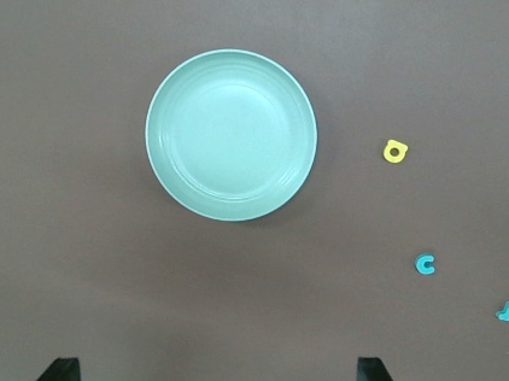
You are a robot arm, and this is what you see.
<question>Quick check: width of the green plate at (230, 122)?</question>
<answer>19.6 centimetres</answer>
